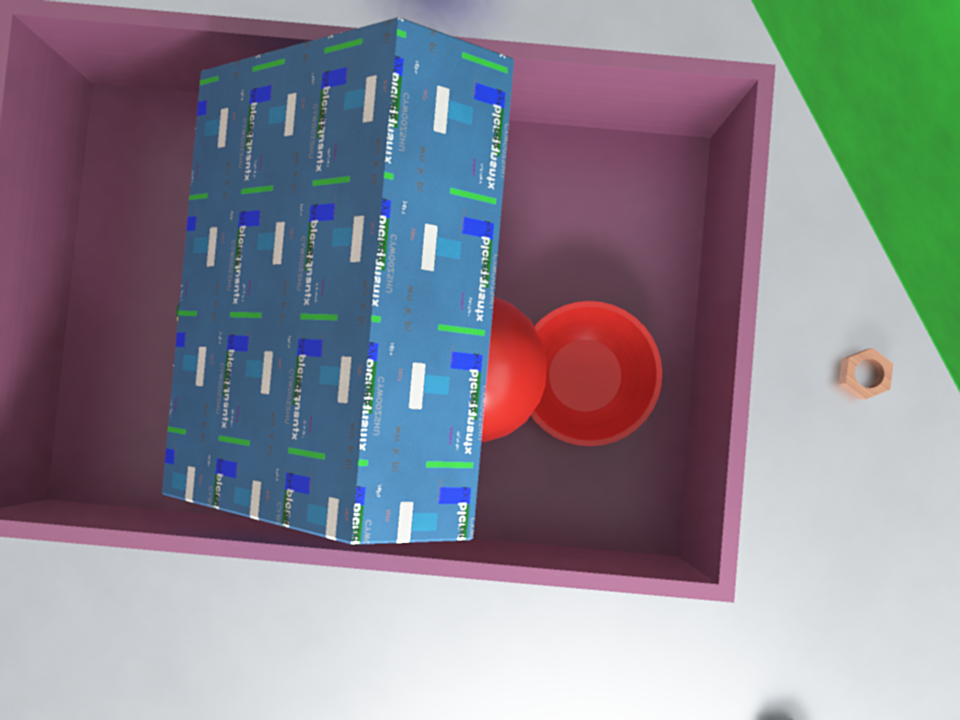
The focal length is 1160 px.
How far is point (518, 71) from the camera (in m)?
0.587
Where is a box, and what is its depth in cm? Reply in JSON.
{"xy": [341, 285], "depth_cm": 46.6}
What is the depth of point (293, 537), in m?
0.590
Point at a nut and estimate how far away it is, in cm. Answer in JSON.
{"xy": [881, 374], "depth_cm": 66.9}
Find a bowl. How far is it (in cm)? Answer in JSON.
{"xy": [596, 374], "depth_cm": 67.1}
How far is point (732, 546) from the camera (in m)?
0.553
